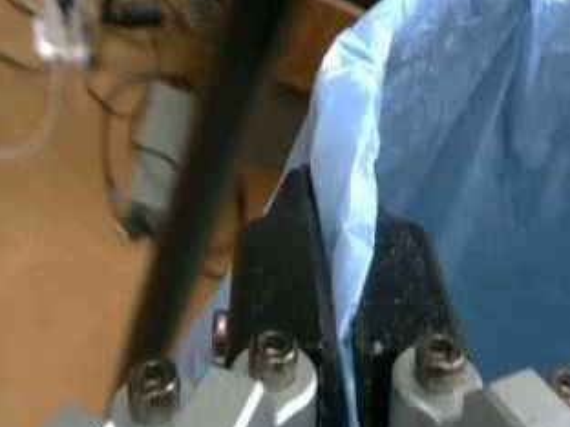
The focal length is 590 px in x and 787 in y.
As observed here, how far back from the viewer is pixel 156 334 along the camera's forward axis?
1.682 ft

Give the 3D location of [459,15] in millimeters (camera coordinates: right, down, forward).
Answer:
(50, -42, 167)

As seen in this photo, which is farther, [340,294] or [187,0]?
[187,0]

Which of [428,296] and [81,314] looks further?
[81,314]

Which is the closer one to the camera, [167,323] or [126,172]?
[167,323]

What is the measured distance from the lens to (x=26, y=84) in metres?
1.130

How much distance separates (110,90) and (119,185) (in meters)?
0.189

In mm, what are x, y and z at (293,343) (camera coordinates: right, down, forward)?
(1, 15, 89)

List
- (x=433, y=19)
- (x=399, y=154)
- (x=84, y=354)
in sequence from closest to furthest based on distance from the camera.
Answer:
1. (x=433, y=19)
2. (x=399, y=154)
3. (x=84, y=354)

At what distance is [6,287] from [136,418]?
92.8 cm

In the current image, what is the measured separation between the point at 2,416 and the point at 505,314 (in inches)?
30.66

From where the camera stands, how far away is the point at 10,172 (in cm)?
102.3

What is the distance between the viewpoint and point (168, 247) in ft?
1.550

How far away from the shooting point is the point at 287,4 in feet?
1.161

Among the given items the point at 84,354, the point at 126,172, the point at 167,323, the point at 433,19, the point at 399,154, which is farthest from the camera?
the point at 126,172

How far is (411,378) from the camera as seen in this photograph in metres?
0.086

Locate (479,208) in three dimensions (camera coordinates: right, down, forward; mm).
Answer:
(73, -1, 219)

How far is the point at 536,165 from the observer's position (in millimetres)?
213

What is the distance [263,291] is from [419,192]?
115mm

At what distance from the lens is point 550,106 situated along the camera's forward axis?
20.2cm

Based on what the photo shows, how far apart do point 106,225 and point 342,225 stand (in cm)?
99.3

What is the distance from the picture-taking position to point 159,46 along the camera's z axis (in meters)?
1.320

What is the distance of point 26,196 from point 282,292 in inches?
40.03
